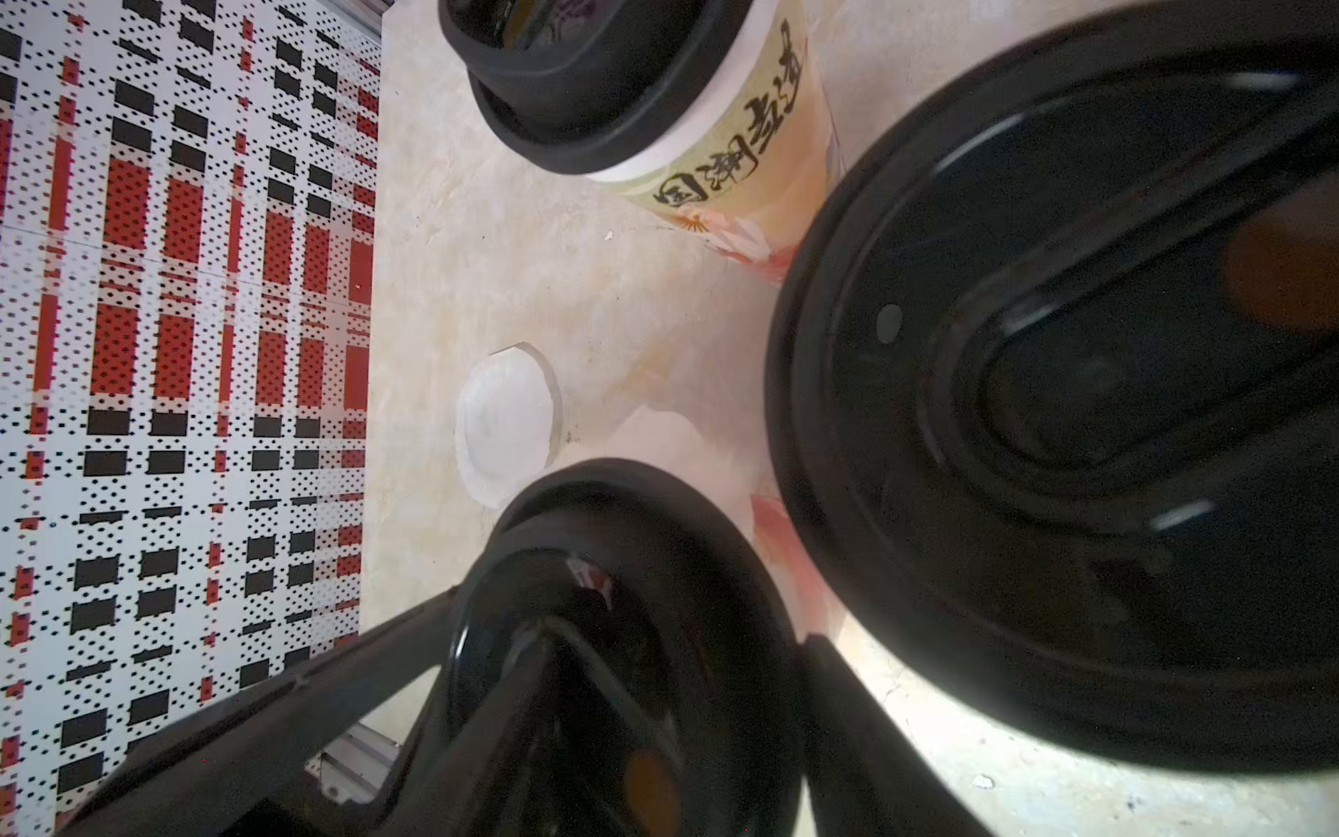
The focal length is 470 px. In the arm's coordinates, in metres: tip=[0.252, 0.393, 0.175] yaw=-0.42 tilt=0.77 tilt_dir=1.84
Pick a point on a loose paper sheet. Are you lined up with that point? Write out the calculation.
Loose paper sheet: pixel (506, 421)
Going straight down, the gripper lands at: (677, 678)
Gap right in the image ≈ -0.250 m
Gap up in the image ≈ 0.070 m
Image right, in the arm's axes = (cos(yaw), sin(yaw)) = (cos(-0.42), sin(-0.42)) = (0.913, -0.408)
Image up, in the arm's axes = (-sin(yaw), cos(yaw)) = (0.408, 0.913)
Move = gap right · image right + gap up · image up = -0.250 · (0.913, -0.408) + 0.070 · (0.408, 0.913) = (-0.200, 0.166) m
Goal = tip + move = (0.252, 0.393) + (-0.200, 0.166) = (0.052, 0.559) m
Length of the move = √((-0.200)² + 0.166²) = 0.260 m
Lined up (within 0.02 m)? 0.260 ≥ 0.02, so no
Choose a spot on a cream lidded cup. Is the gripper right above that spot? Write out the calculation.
Cream lidded cup: pixel (746, 167)
Going straight down, the gripper lands at: (677, 678)
Gap right in the image ≈ -0.001 m
Gap up in the image ≈ 0.124 m
Image right, in the arm's axes = (cos(yaw), sin(yaw)) = (cos(-0.42), sin(-0.42)) = (0.913, -0.408)
Image up, in the arm's axes = (-sin(yaw), cos(yaw)) = (0.408, 0.913)
Move = gap right · image right + gap up · image up = -0.001 · (0.913, -0.408) + 0.124 · (0.408, 0.913) = (0.050, 0.114) m
Goal = tip + move = (0.252, 0.393) + (0.050, 0.114) = (0.302, 0.507) m
Length of the move = √(0.050² + 0.114²) = 0.124 m
Lined up (within 0.02 m)? 0.124 ≥ 0.02, so no
